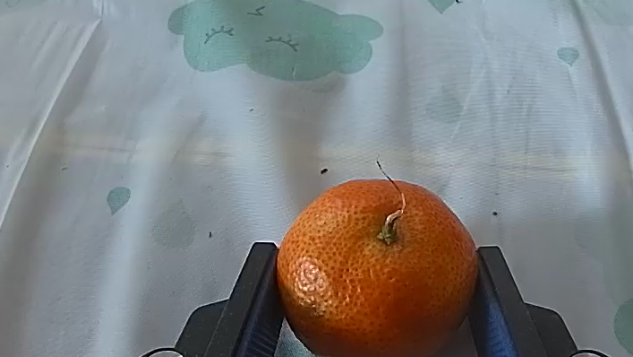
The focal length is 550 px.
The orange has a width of 4 centimeters.
